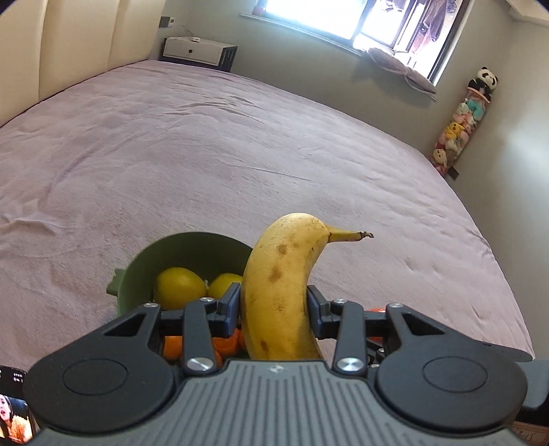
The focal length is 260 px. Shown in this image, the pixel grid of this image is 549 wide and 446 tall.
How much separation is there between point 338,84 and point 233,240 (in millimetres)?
2083

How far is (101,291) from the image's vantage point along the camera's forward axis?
0.280 m

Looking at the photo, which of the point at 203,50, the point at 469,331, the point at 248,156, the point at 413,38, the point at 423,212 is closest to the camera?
the point at 469,331

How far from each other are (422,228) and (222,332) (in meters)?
0.754

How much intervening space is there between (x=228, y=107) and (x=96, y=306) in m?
0.825

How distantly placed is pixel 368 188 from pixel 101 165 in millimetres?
722

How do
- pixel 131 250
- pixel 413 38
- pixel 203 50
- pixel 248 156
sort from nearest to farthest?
pixel 131 250 < pixel 248 156 < pixel 203 50 < pixel 413 38

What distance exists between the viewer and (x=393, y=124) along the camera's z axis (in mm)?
2057

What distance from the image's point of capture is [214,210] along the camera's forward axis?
467 millimetres

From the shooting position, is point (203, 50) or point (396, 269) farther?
point (203, 50)

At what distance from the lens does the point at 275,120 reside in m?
0.905

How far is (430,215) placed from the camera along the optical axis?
794mm

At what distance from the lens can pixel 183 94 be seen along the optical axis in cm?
86.2

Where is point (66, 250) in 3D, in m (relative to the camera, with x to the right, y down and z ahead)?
(-0.321, 0.033, 0.294)

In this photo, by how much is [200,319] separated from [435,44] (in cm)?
304.3

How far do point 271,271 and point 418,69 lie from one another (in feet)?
9.409

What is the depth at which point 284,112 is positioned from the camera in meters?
1.011

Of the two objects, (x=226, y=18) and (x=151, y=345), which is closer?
(x=151, y=345)

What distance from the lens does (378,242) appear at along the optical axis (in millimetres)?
561

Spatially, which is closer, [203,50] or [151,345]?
[151,345]

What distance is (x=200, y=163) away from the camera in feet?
1.844

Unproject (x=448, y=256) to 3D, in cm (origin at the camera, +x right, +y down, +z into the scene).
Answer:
(51.4, 8.4, 63.5)

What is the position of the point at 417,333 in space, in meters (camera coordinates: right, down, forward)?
(0.053, 0.039, 0.080)
